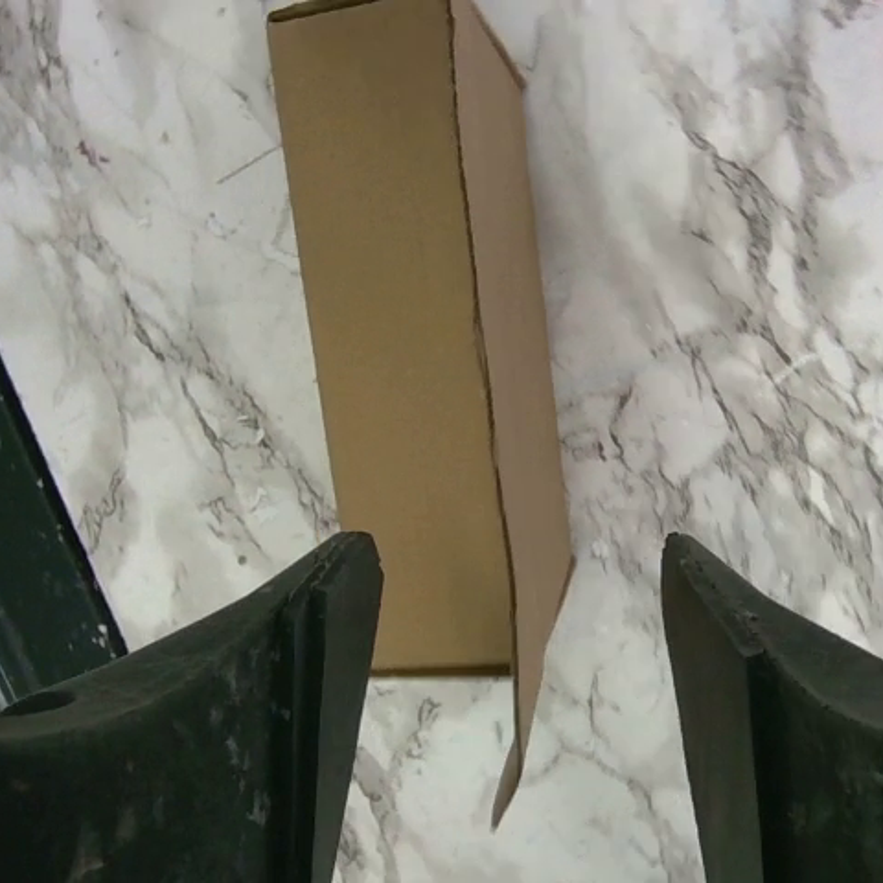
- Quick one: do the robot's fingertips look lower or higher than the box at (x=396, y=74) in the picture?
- lower
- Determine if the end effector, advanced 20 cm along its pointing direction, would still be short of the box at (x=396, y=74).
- no
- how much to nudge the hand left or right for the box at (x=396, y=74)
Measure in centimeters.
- 3.1 cm to the left
